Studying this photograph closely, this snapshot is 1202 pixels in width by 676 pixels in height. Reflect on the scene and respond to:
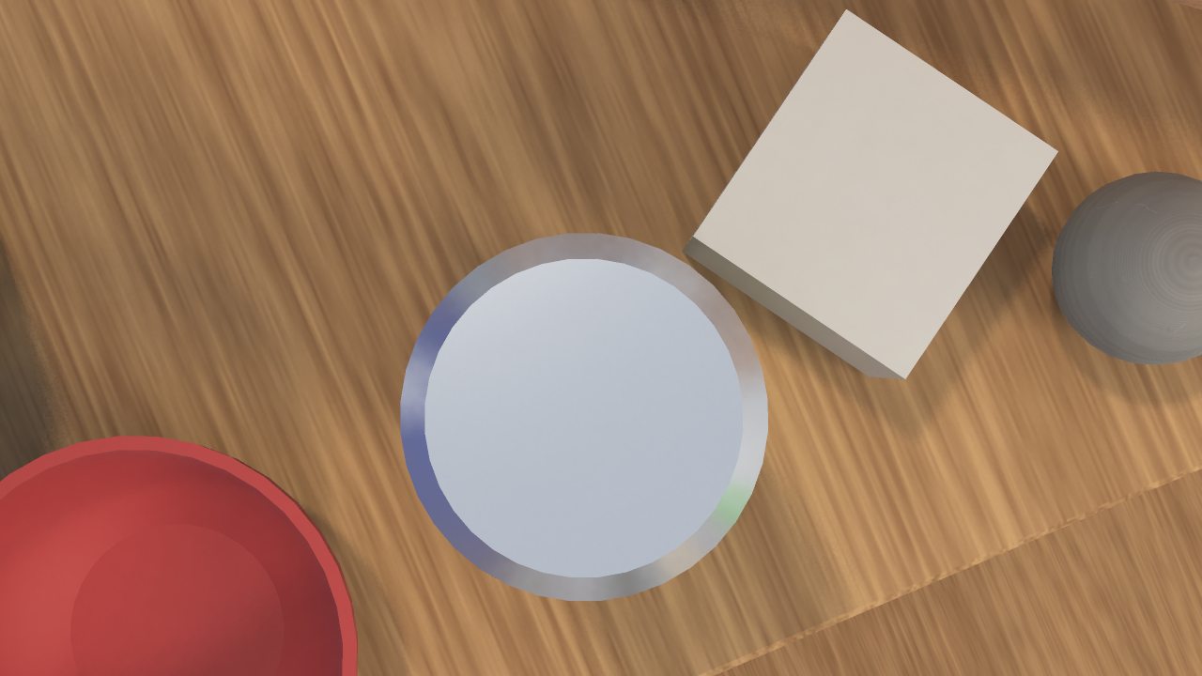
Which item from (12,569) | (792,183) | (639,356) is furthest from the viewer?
(12,569)

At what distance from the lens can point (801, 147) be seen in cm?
29.0

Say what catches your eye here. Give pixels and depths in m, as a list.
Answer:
- ball (1135, 268): 0.289 m
- can (584, 417): 0.195 m

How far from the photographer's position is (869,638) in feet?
3.233

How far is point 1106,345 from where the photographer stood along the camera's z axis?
30.4 cm

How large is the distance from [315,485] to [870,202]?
0.145 metres

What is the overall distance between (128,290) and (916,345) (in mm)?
183

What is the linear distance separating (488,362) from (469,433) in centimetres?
1.0

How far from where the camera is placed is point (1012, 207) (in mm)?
290

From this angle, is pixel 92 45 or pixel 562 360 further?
pixel 92 45

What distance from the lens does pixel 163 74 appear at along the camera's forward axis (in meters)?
0.330

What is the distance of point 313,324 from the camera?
1.080ft

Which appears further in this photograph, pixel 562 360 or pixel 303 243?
pixel 303 243

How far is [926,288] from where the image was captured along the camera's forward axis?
289 millimetres

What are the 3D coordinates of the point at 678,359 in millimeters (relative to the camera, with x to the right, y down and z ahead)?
(11, 3, 195)

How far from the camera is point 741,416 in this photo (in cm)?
19.5

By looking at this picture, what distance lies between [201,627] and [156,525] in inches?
1.03

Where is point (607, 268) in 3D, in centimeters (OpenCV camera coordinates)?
(0.1, -1.0, 19.5)
